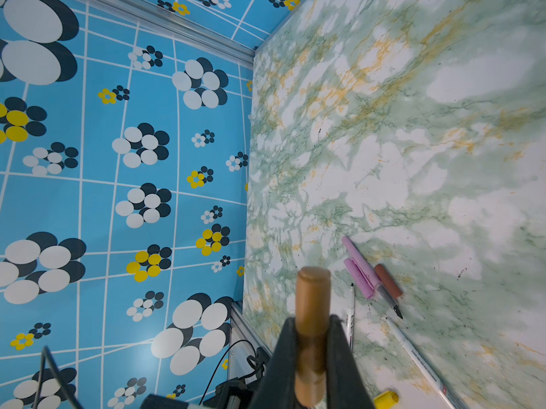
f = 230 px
Not the pixel distance, the real one: how far is the spot at pixel <297, 242> from the spot at pixel <231, 241> in m? Leave out the unit. -> 0.359
In terms of distance to the camera, which is greater: the spot at pixel <297, 242> or the spot at pixel <231, 241>? -> spot at pixel <231, 241>
The tan cap seen at <312, 294>: less than 0.2 metres from camera? (yes/no) -> Yes.
the depth at the spot at pixel <231, 288> in m? Leave out the unit. -> 0.770
Is the spot at pixel <526, 47> more than 0.083 metres from where the picture was taken? (yes/no) -> Yes.
Range to the spot at pixel <166, 276> in m? Leave out the unit. -> 0.683
From where this photo was taken, how far away is the spot at pixel <139, 334> in m? Leave out the unit. -> 0.665
